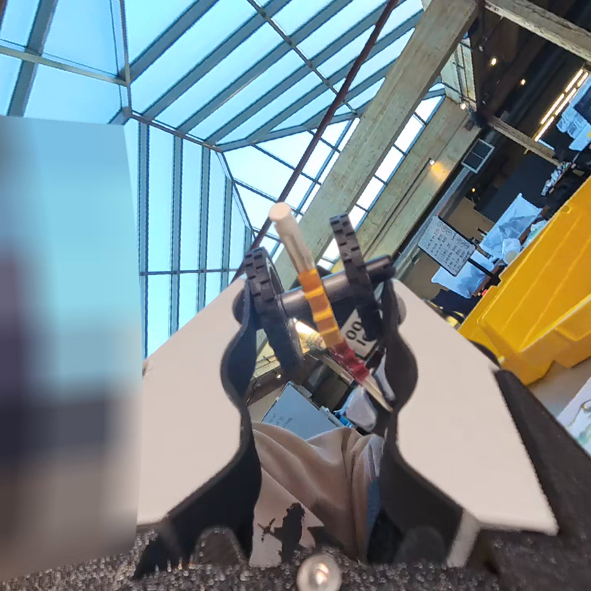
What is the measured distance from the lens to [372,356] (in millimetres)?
263

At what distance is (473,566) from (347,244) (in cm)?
9.6

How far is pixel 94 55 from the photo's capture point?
15.197 feet

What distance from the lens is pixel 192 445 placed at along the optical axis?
0.074 meters

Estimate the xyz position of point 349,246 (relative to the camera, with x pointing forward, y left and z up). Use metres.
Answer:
(0.134, -0.019, 0.016)

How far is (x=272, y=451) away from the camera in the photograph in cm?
45.5

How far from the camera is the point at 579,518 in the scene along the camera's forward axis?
57 millimetres

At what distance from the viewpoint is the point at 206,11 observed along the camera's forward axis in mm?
5149

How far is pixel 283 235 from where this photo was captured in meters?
0.122

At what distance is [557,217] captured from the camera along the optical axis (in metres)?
0.541

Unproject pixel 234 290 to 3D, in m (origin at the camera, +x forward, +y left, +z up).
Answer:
(0.125, 0.018, 0.001)

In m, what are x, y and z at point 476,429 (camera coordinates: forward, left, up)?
(0.073, -0.035, -0.026)

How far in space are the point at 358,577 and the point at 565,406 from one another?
1.276ft

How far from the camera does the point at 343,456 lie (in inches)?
18.09
